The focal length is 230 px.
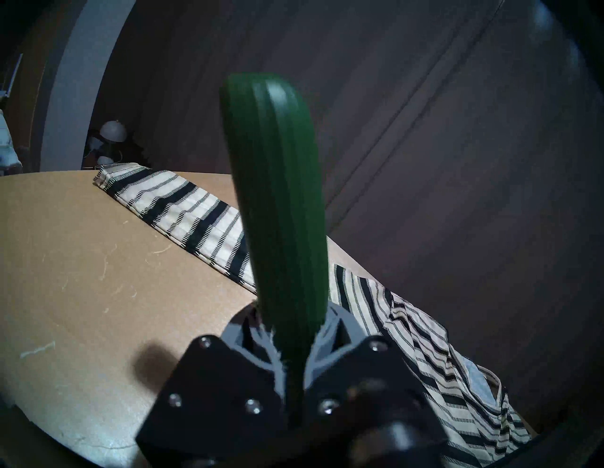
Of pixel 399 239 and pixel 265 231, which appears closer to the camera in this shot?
pixel 265 231

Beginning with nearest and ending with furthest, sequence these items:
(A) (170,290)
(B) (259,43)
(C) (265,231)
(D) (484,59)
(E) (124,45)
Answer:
(C) (265,231) → (A) (170,290) → (D) (484,59) → (B) (259,43) → (E) (124,45)

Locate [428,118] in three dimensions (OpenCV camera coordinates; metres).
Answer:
(0.517, -0.451, 0.839)

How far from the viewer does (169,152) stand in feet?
4.833

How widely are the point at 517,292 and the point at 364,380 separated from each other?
1.168 m

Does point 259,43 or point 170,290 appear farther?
point 259,43

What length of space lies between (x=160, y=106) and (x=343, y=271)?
5.765 ft

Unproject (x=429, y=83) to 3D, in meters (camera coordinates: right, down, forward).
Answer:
(0.520, -0.591, 0.806)

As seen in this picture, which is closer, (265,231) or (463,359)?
(265,231)

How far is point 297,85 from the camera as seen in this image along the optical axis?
103.0 cm

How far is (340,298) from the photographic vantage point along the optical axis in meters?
0.329

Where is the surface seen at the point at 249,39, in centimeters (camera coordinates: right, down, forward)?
(-25.9, -102.6, 108.2)

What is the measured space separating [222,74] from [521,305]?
73.05 inches

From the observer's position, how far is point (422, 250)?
94.5cm

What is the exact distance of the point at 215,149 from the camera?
4.267 feet

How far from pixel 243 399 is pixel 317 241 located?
0.170ft

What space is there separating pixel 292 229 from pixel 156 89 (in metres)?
1.985

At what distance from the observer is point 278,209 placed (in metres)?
0.071

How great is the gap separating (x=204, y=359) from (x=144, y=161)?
6.477ft

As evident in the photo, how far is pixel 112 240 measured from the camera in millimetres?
192

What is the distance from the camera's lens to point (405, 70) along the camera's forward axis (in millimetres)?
832

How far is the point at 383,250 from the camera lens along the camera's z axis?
101.6cm

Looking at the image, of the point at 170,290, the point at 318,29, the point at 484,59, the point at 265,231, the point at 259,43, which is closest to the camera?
the point at 265,231
